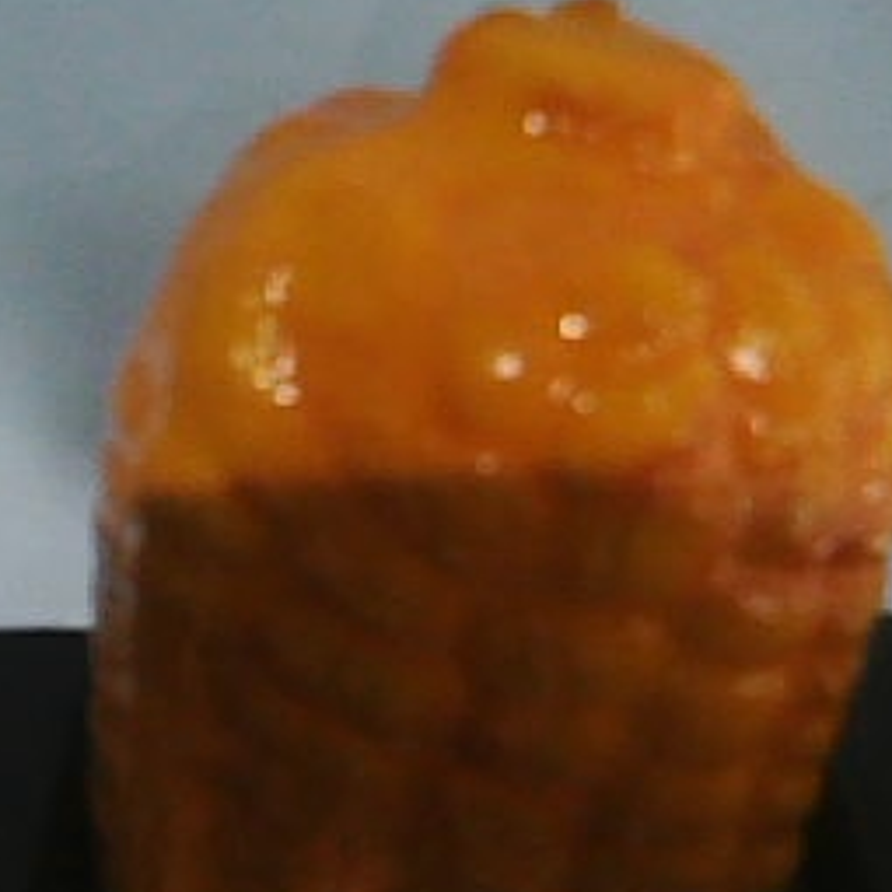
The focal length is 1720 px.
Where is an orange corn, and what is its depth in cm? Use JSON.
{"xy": [508, 487], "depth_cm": 8.1}
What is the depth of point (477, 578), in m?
0.08
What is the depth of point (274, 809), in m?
0.09
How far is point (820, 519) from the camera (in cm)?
8.6
